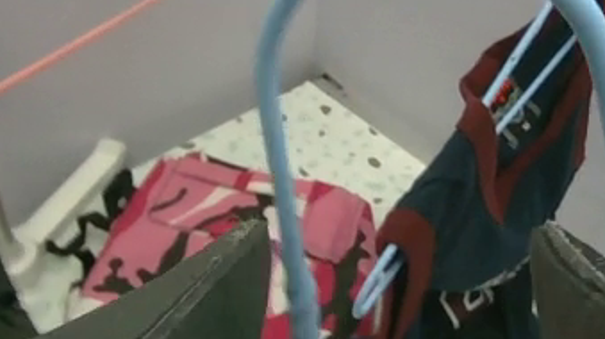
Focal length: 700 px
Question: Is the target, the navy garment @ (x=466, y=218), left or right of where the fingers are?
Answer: Right

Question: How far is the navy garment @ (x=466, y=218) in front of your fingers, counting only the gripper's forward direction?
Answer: 13.0 cm

